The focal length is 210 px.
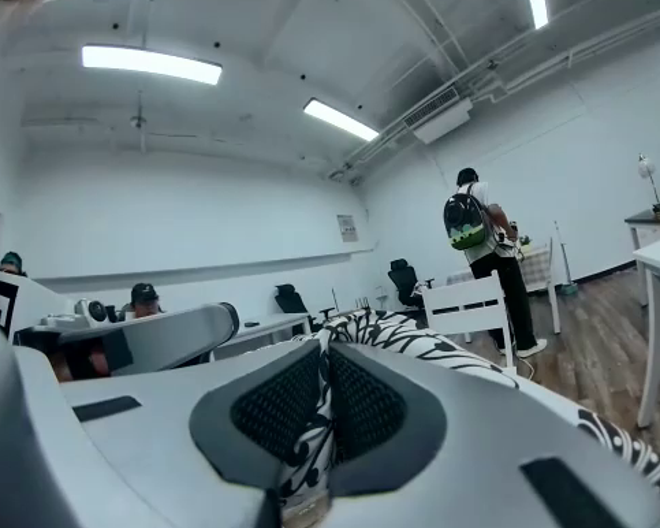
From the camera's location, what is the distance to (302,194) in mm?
3325

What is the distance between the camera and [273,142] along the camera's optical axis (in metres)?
2.70

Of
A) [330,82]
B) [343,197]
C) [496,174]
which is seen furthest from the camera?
[343,197]

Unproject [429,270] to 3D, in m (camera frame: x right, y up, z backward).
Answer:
(1.806, -0.143, -3.533)

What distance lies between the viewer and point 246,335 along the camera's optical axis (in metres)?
1.58

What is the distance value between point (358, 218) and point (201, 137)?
3.14m

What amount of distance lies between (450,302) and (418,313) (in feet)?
10.06

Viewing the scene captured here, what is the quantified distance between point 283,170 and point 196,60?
2220mm

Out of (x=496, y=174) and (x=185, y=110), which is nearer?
(x=185, y=110)

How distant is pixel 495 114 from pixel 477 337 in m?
3.22

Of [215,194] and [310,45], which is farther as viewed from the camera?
[215,194]

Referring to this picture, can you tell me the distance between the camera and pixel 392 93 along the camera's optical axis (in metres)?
2.40

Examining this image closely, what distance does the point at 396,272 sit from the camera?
3607mm

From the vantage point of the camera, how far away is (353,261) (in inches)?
152.94

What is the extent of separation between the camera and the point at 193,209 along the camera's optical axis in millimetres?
2191

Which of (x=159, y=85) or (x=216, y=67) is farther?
(x=159, y=85)

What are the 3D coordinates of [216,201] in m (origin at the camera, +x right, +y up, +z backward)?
(-1.494, 0.783, -2.393)

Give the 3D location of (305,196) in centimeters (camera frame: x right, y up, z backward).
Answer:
(-42.4, 115.3, -335.9)

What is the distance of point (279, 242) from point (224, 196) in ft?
3.29

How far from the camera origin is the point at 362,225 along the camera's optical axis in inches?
164.64

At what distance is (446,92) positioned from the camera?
6.418ft

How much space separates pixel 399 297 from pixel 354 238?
137.8 centimetres

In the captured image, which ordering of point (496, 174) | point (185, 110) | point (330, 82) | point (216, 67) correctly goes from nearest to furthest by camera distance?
point (216, 67)
point (185, 110)
point (330, 82)
point (496, 174)
